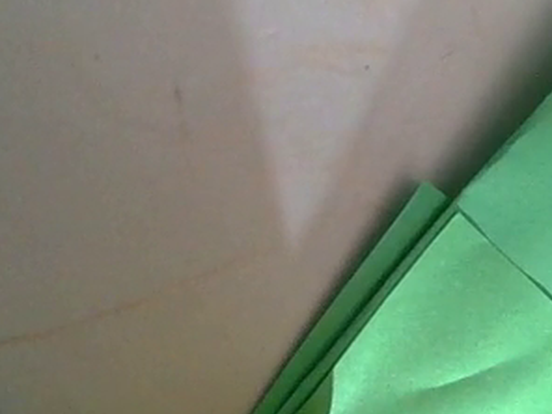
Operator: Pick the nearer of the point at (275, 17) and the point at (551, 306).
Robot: the point at (275, 17)
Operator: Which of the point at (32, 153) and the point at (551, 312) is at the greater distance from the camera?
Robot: the point at (551, 312)
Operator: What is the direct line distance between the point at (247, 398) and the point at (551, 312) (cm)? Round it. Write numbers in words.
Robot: five centimetres
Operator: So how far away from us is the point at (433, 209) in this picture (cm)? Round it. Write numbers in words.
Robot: nine centimetres
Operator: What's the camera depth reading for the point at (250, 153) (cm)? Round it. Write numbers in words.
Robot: seven centimetres
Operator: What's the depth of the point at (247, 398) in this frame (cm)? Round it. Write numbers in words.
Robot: eight centimetres
